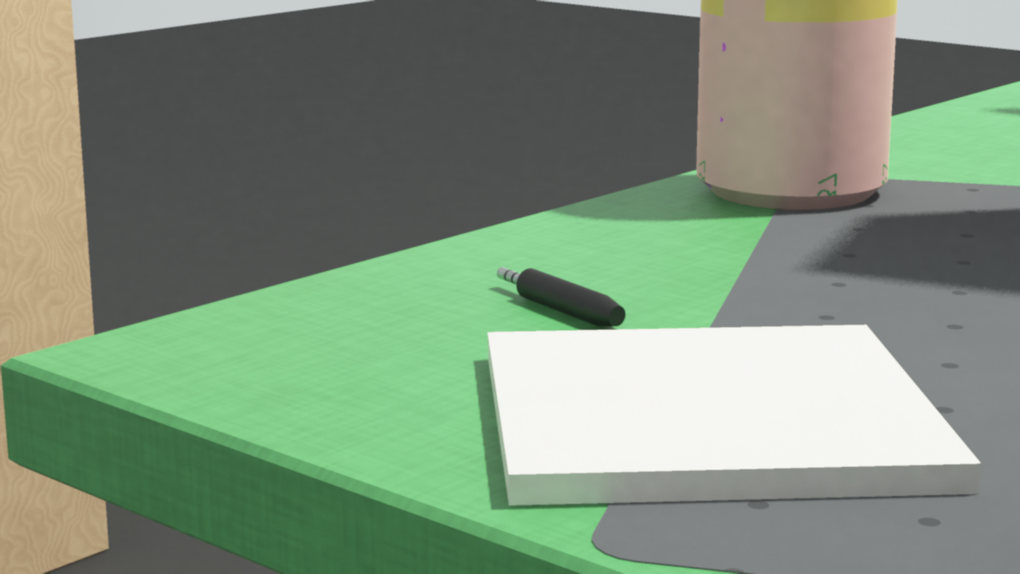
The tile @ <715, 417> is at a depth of 0.406 metres.
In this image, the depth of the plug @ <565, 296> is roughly 0.501 metres.
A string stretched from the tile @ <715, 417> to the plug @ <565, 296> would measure 0.104 metres.
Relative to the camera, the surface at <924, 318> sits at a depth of 0.501 metres.
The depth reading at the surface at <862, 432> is 0.396 metres.
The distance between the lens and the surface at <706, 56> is 0.629 metres.
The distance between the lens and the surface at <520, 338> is 0.462 metres.
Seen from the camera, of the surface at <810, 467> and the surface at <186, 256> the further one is the surface at <186, 256>.
